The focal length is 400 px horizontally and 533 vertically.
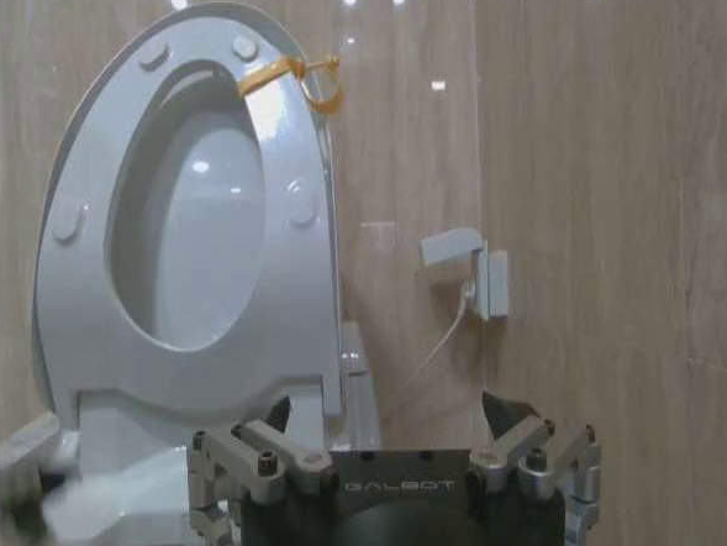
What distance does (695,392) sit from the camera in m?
0.299

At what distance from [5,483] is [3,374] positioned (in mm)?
470

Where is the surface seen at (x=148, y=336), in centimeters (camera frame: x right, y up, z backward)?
(-26.3, -5.8, -48.7)

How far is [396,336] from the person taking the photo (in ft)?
2.720

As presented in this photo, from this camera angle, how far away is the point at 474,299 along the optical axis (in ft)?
2.397

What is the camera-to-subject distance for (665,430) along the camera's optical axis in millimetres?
329

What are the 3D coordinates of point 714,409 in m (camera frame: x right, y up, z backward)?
(0.260, -0.076, -0.282)

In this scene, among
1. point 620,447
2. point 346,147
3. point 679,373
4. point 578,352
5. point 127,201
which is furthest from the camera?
point 346,147

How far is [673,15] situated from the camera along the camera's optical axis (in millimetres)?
320

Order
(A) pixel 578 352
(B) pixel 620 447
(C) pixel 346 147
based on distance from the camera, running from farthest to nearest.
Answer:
1. (C) pixel 346 147
2. (A) pixel 578 352
3. (B) pixel 620 447

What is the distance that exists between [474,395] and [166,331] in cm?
56.1

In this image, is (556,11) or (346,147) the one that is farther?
(346,147)

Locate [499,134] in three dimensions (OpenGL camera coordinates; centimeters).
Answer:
(25.0, 19.3, -72.9)

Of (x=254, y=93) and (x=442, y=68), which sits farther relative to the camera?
(x=442, y=68)

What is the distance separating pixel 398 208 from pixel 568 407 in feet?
1.511

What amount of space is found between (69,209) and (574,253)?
0.625 meters

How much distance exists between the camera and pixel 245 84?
53.6cm

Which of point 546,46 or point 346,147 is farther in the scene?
point 346,147

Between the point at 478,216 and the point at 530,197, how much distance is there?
229 millimetres

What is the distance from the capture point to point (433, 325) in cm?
82.4

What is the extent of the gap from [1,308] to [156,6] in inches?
22.50

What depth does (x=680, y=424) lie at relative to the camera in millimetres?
313

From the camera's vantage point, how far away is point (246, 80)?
53.7cm
